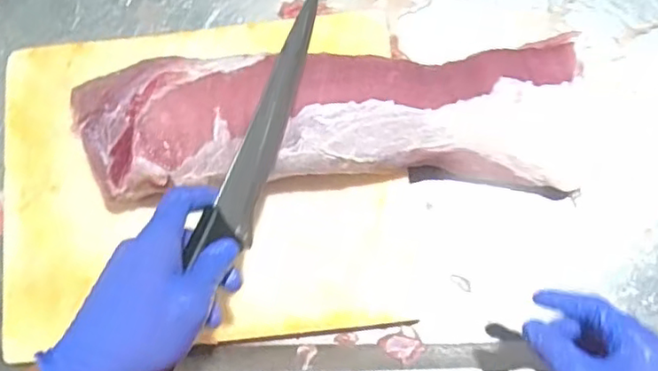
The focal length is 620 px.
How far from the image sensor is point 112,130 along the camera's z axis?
0.528m

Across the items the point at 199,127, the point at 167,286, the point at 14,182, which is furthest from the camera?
the point at 14,182

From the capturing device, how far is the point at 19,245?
1.878 ft

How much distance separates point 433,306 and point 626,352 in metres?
0.191

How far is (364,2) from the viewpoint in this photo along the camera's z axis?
648 mm

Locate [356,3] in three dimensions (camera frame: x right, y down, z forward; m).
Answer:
(0.028, -0.190, 0.647)

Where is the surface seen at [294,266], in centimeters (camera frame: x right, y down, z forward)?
(-3.1, 7.5, 57.1)

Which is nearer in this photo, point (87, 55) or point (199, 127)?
point (199, 127)

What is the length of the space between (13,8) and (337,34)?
34.7cm

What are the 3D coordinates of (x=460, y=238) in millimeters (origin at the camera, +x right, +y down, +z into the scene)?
(126, 50, 591)

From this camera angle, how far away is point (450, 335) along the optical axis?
1.878 ft

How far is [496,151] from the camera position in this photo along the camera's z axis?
56.7 centimetres

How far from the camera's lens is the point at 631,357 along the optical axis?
41.6 centimetres

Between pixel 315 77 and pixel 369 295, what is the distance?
0.676 feet

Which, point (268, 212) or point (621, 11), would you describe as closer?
point (268, 212)

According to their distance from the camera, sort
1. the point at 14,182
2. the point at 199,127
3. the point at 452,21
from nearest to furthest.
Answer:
the point at 199,127
the point at 14,182
the point at 452,21

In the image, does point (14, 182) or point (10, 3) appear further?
point (10, 3)

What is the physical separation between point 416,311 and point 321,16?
308 mm

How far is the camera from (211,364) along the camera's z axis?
0.552m

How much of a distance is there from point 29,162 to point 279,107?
27.4 centimetres

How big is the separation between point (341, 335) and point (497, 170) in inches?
8.21

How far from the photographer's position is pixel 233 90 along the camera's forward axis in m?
0.533

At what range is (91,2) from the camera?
2.162 feet
